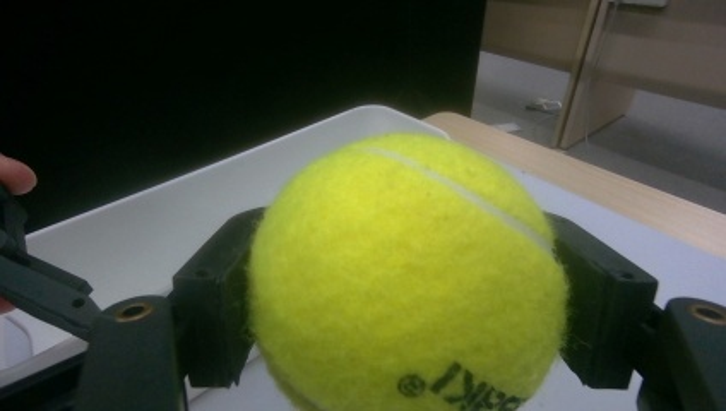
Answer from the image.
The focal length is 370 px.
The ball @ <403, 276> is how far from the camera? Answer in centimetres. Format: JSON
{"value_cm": 5.8}
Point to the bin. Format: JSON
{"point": [259, 163]}
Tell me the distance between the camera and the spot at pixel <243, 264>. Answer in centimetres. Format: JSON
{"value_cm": 7.3}
